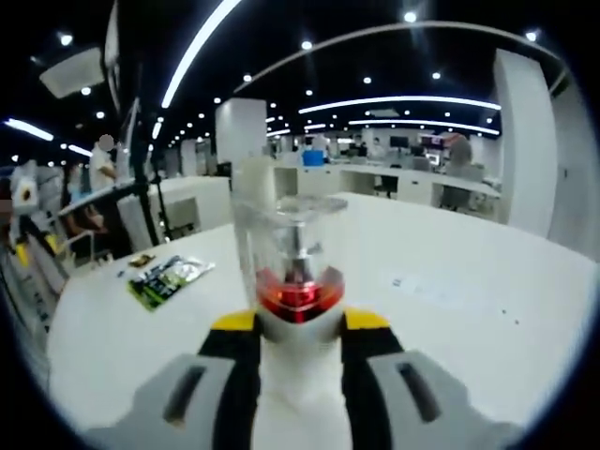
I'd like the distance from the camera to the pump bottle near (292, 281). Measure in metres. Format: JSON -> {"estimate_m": 0.080}
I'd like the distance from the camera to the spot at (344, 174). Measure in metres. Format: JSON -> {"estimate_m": 2.510}
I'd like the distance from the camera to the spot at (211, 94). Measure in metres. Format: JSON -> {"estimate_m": 3.521}
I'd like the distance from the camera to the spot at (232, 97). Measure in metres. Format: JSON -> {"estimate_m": 3.815}
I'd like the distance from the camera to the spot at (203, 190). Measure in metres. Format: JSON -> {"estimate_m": 1.720}
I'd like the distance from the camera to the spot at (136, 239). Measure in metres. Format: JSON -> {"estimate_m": 1.186}
